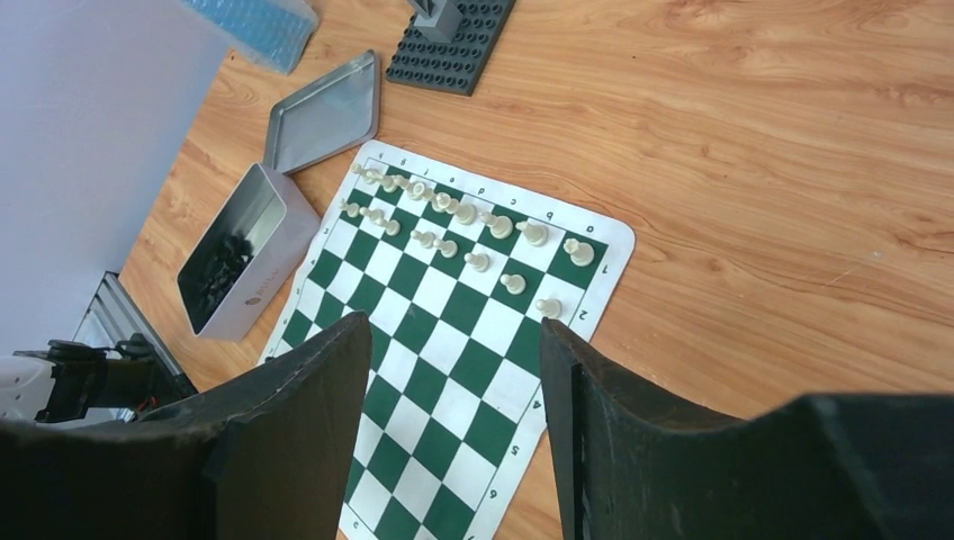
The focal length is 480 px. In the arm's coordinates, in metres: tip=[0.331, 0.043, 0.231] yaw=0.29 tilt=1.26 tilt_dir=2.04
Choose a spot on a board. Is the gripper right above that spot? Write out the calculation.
Board: pixel (451, 426)
Spot straight below the gripper: (626, 384)
Error right in the picture ≈ -0.142 m
Error up in the picture ≈ -0.024 m
Picture right, in the arm's axes = (cos(yaw), sin(yaw)) = (cos(0.29), sin(0.29)) = (0.958, 0.286)
Picture up, in the arm's axes = (-sin(yaw), cos(yaw)) = (-0.286, 0.958)
Move = error right × picture right + error up × picture up = -0.142 × (0.958, 0.286) + (-0.024) × (-0.286, 0.958) = (-0.129, -0.064) m
Goal = tip + move = (0.331, 0.043) + (-0.129, -0.064) = (0.202, -0.021) m
Distance to move = √((-0.129)² + (-0.064)²) = 0.144 m
Lined up (within 0.02 m)? 0.144 ≥ 0.02, so no
